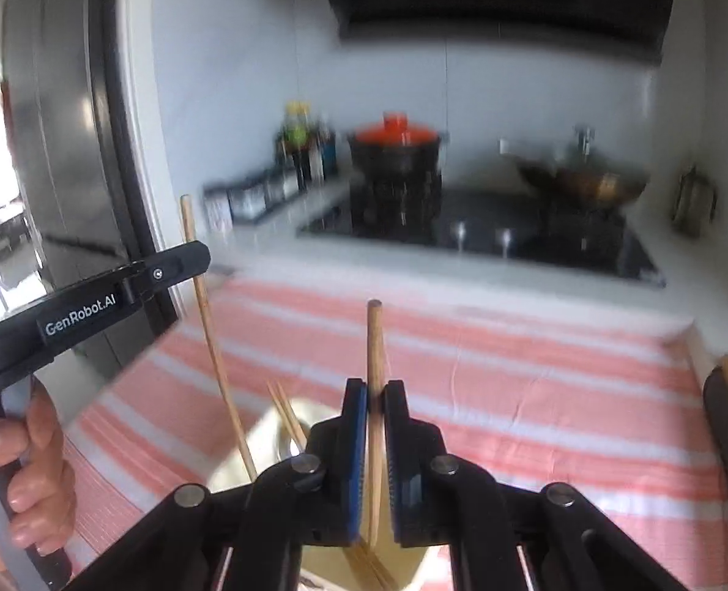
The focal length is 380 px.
Question: Which object lies further away from the lens, pixel (614, 317) or pixel (353, 289)? Answer in JSON.
Answer: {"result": "pixel (353, 289)"}

Question: Which object lies further away from the lens, pixel (250, 1) or pixel (608, 332)? Answer in JSON.
Answer: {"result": "pixel (250, 1)"}

Question: Which object lies further away from the lens, pixel (204, 511) or pixel (648, 472)? Answer in JSON.
Answer: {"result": "pixel (648, 472)"}

